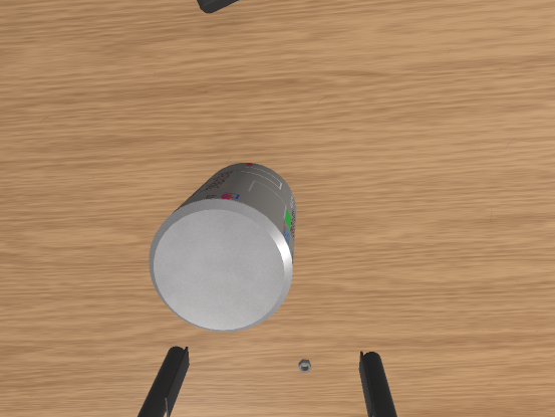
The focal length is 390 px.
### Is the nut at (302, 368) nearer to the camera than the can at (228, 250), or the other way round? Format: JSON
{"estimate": "can"}

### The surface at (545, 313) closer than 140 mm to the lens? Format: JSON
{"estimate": false}

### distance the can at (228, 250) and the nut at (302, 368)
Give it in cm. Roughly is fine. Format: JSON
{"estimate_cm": 19}

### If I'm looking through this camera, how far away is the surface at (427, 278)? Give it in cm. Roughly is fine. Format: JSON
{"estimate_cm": 31}

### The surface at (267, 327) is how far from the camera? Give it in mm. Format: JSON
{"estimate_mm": 332}

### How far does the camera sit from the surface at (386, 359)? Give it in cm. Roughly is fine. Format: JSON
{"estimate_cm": 33}

